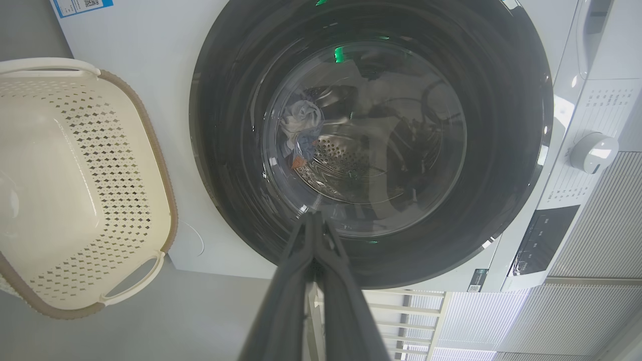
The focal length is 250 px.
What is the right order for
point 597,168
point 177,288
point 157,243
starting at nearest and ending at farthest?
point 597,168
point 157,243
point 177,288

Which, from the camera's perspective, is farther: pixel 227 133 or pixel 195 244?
pixel 195 244

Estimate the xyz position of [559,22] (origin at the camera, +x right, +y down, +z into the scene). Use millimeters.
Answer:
(254, -164, 247)

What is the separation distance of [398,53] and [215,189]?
0.32 m

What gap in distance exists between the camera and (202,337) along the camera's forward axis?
66.6 cm

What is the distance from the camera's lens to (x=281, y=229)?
1.319ft

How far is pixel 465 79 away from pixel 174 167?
463 mm

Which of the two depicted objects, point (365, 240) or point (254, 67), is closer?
point (254, 67)

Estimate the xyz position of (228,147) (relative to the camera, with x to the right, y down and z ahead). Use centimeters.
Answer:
(-13.5, -3.8, 34.7)

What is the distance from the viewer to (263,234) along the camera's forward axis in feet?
1.31

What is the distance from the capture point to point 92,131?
368 millimetres

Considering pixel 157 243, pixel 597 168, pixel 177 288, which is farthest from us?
pixel 177 288

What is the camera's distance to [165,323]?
541mm

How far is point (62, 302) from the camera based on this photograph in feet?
0.92

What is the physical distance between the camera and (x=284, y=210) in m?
0.41

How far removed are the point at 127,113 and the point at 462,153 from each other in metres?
0.49

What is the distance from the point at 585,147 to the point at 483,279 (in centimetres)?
25.1

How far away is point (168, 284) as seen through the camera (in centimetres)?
55.4

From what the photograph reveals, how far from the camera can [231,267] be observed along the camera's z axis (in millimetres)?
518

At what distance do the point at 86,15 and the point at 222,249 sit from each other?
1.446ft

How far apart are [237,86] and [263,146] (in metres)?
0.10

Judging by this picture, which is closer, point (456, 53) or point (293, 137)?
point (456, 53)

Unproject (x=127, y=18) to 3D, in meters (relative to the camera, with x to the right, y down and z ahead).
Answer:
(-0.271, -0.215, 0.319)
